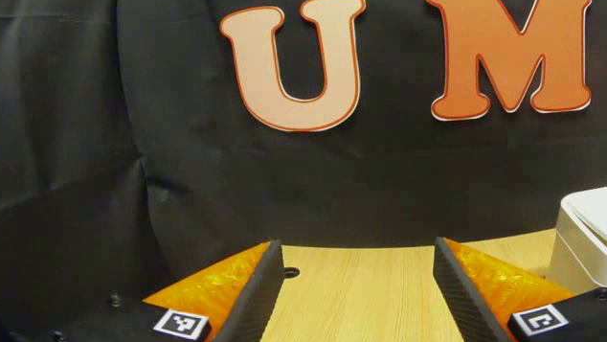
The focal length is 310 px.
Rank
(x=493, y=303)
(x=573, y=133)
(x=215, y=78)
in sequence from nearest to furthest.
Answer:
(x=493, y=303), (x=573, y=133), (x=215, y=78)

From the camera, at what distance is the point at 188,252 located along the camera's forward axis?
72.1cm

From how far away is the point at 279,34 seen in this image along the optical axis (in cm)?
54.0

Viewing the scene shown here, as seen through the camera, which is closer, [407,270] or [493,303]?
[493,303]

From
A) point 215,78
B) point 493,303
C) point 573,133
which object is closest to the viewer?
point 493,303

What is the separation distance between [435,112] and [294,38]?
0.312 metres

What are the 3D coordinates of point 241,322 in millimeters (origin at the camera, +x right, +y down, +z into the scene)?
(-24, 62, 96)

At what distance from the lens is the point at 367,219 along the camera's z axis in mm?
651

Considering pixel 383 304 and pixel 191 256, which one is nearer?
pixel 383 304

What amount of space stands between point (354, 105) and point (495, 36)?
0.993 ft

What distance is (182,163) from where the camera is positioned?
67.9cm

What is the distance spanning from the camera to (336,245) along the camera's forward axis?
27.63 inches

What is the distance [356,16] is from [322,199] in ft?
1.403

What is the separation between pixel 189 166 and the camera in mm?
683

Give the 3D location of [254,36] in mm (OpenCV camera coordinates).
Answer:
(-108, -298, 557)

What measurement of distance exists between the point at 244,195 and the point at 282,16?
1.485 ft

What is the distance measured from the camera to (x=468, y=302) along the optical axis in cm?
9.5

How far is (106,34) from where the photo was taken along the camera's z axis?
542mm

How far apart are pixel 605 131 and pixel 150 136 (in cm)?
100.7

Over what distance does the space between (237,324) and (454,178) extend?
564mm

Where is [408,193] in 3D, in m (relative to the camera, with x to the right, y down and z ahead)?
(0.210, 0.059, 0.599)

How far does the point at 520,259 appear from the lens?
1.645 ft
